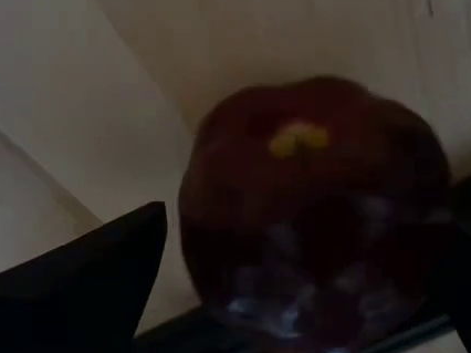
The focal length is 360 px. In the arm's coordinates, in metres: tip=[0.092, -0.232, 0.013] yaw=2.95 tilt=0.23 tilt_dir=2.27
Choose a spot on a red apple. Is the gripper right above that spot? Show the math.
Red apple: pixel (312, 197)
Where the gripper would land: (297, 222)
Error right in the image ≈ -0.004 m
Error up in the image ≈ 0.025 m
Image right, in the arm's axes = (cos(yaw), sin(yaw)) = (cos(2.95), sin(2.95)) = (-0.982, 0.190)
Image up, in the arm's axes = (-sin(yaw), cos(yaw)) = (-0.190, -0.982)
Move = error right · image right + error up · image up = -0.004 · (-0.982, 0.190) + 0.025 · (-0.190, -0.982) = (-0.001, -0.025) m
Goal = tip + move = (0.092, -0.232) + (-0.001, -0.025) = (0.091, -0.257) m
Distance to move = √((-0.001)² + (-0.025)²) = 0.025 m
Lined up (within 0.02 m)? 0.025 ≥ 0.02, so no
